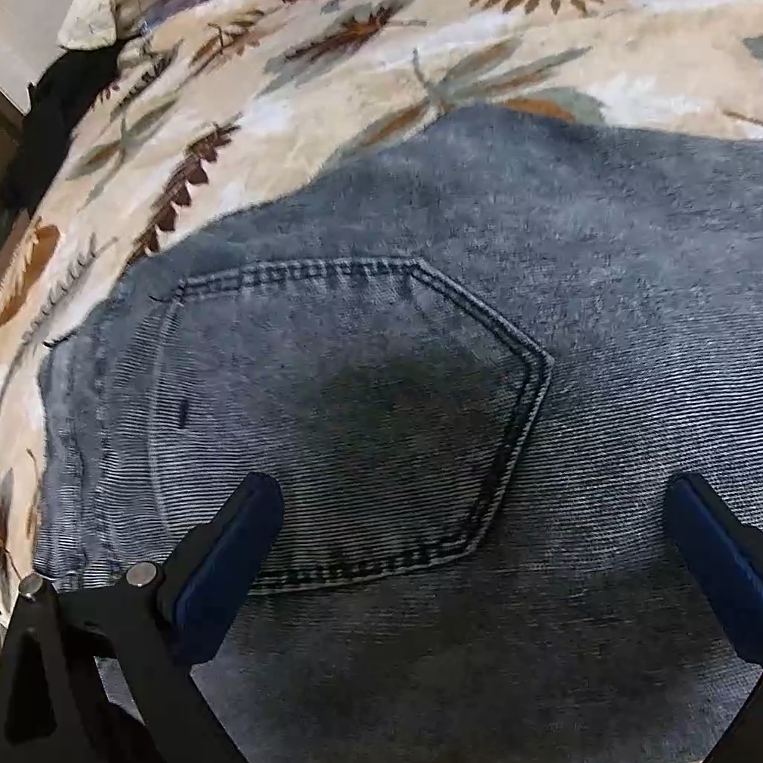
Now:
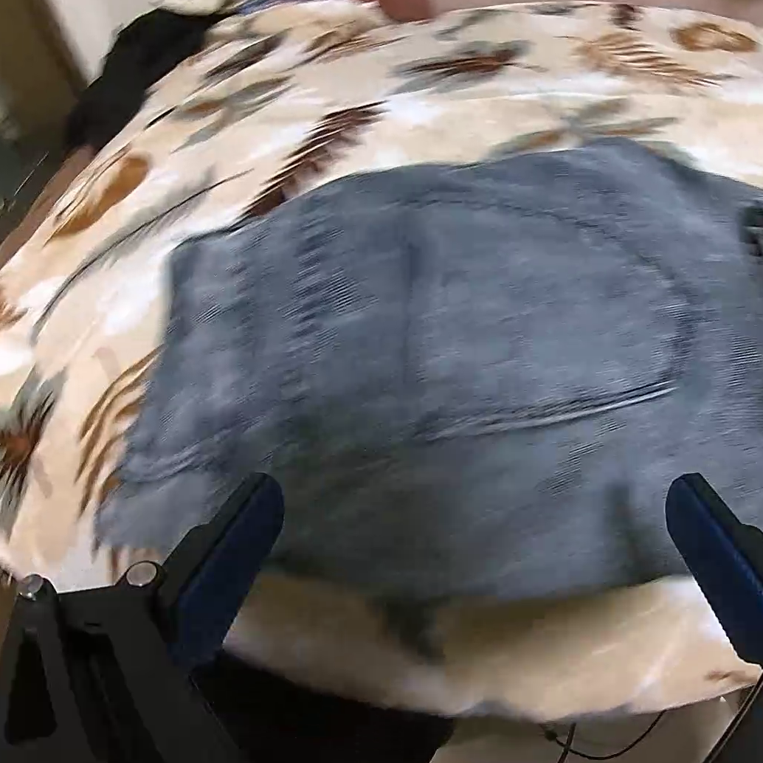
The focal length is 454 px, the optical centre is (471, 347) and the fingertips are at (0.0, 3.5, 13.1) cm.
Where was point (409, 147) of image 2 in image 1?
[254, 170]
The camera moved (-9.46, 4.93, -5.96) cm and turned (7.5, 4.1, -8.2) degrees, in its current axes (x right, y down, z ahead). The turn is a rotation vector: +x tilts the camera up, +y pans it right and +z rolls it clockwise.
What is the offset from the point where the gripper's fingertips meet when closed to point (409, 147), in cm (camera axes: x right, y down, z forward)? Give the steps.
In image 1: (254, 170)
Lens distortion: too large to triangulate
Depth ≈ 31.0 cm
Right of the camera ≈ -4.6 cm
Down from the camera ≈ -14.8 cm
From the fingertips = (right, down, depth) − fingertips = (-4.6, -14.8, 31.0) − (0.0, 3.5, 13.1) = (-4.6, -18.3, 17.9) cm
Would closing now pinch that exact spot? no
